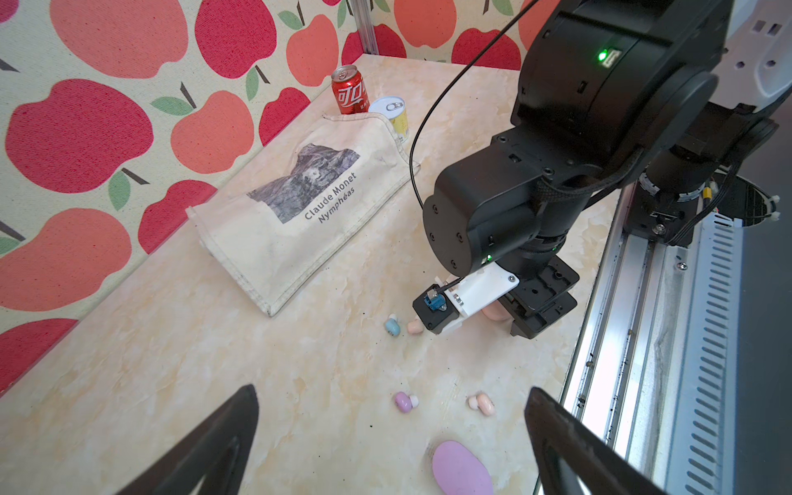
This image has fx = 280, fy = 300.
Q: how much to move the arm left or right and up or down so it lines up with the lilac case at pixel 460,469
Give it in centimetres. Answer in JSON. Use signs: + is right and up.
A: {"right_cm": 7.0, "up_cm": -22.5}
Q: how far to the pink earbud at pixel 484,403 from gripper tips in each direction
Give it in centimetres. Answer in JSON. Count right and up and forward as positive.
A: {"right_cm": 10.4, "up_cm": -19.9, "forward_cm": 13.6}
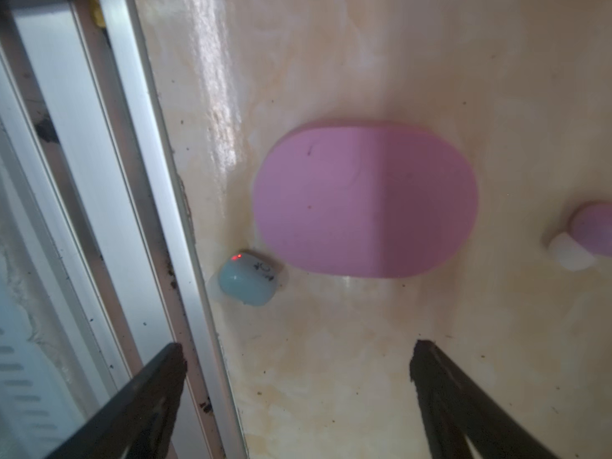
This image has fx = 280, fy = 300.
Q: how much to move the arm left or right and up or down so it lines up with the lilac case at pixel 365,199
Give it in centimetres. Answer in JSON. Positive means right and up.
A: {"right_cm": 1.8, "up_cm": 5.5}
